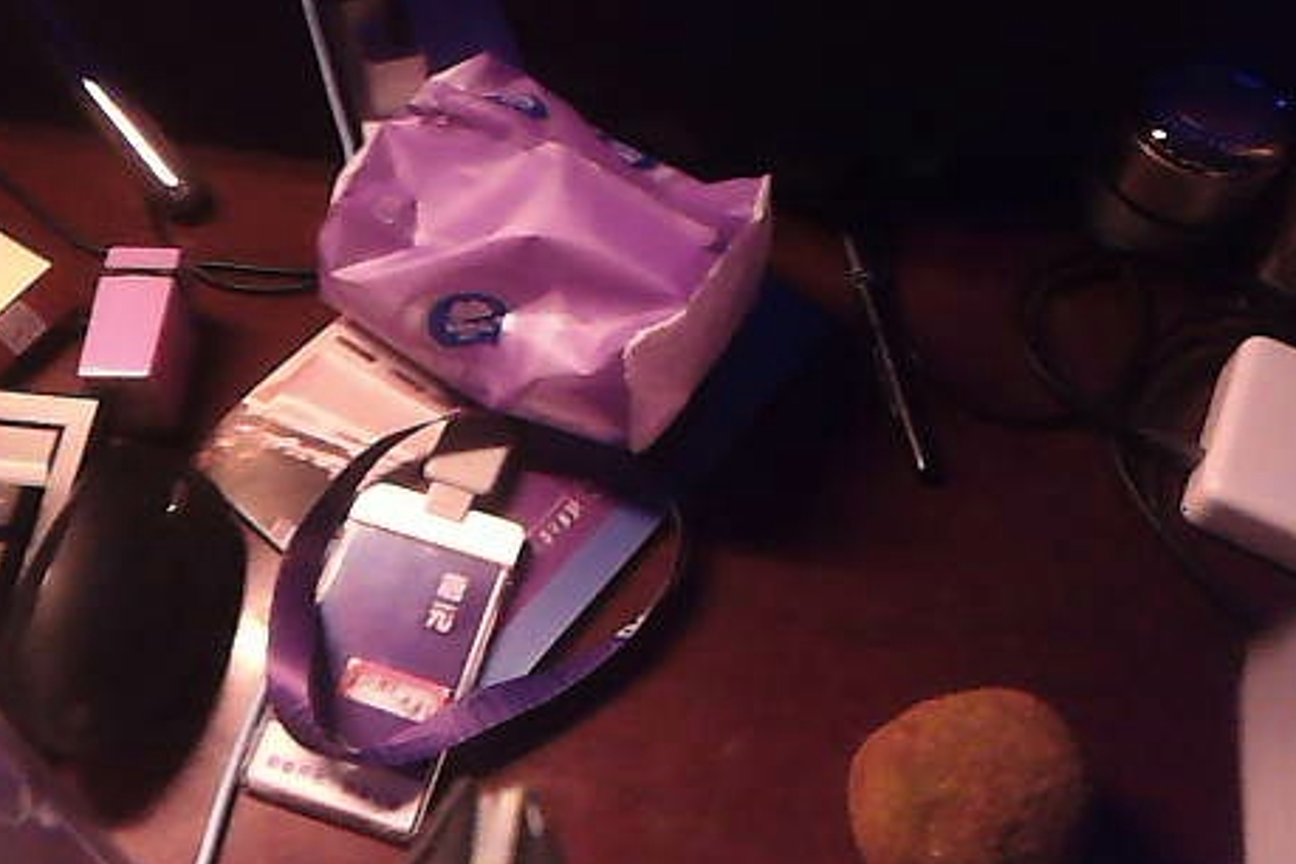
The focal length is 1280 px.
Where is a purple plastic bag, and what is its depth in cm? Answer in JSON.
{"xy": [560, 275], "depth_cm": 42.1}
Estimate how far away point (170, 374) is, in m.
0.47
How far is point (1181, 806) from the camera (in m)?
0.41
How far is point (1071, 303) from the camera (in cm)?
52.8
